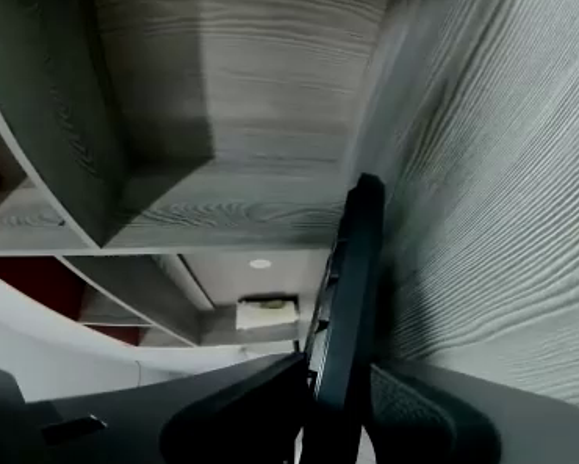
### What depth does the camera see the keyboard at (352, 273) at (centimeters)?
11.3

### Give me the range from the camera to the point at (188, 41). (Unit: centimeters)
18.8

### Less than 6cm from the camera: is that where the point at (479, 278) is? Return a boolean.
false

